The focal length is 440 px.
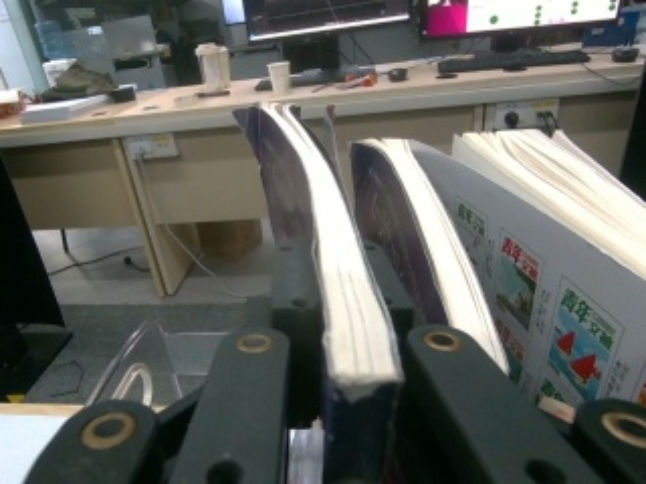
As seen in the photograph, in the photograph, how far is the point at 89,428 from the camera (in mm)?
53

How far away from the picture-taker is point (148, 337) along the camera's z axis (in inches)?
12.03

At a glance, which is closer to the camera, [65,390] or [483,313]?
[483,313]

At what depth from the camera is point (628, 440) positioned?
0.185 feet

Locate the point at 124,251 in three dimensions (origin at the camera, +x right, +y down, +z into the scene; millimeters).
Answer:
(-1019, 47, 2166)

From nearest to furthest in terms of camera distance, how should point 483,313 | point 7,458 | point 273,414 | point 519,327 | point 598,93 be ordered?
point 273,414 → point 483,313 → point 519,327 → point 7,458 → point 598,93

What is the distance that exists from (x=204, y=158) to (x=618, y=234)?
58.53 inches

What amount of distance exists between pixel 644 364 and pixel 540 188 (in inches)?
2.59

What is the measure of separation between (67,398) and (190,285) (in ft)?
2.18

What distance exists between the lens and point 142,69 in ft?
14.05

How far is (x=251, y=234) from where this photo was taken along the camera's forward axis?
2.09 meters

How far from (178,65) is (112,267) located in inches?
110.81

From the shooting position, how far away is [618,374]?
118 millimetres

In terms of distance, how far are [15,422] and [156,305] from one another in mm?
1380

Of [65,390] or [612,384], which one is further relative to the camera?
[65,390]

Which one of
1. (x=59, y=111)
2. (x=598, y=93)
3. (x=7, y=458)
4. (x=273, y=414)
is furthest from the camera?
(x=59, y=111)

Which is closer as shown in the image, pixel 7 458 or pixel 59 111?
pixel 7 458

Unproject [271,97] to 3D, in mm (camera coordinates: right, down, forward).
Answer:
(-173, -479, 1447)

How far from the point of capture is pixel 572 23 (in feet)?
5.19

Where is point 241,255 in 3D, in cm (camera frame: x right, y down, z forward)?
(-38.5, 6.2, 203.3)

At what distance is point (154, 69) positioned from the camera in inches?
169.54

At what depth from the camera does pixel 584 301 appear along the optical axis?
0.13 m

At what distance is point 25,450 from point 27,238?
103.6 cm
